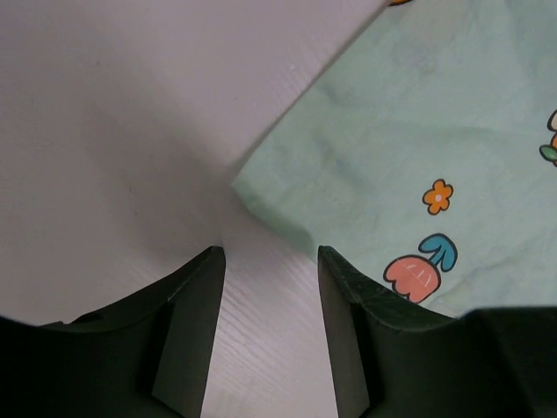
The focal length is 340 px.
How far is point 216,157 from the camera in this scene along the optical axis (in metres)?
0.138

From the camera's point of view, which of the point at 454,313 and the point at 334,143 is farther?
the point at 454,313

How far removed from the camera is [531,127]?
0.158 meters

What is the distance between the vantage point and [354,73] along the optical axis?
13.8 cm

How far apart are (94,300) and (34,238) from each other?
0.034m

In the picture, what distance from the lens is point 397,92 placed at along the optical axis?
5.63 inches

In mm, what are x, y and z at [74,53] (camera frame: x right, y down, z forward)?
(-70, -54, 119)

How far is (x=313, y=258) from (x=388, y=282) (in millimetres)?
43

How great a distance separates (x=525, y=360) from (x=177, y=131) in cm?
12.7

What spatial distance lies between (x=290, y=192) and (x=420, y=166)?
0.199 ft

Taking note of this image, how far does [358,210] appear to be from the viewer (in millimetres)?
156

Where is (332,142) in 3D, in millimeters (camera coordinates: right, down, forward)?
(23, -28, 144)

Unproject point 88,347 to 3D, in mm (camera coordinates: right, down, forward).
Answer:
(-28, 20, 50)

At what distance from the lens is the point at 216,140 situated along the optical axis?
13.6 cm

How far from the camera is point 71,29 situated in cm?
11.7

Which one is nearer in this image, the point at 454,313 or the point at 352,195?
the point at 352,195

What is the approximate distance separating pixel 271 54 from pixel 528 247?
0.536 feet

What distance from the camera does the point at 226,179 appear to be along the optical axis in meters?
0.141

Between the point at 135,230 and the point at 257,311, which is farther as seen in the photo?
the point at 257,311

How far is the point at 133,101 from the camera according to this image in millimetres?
127
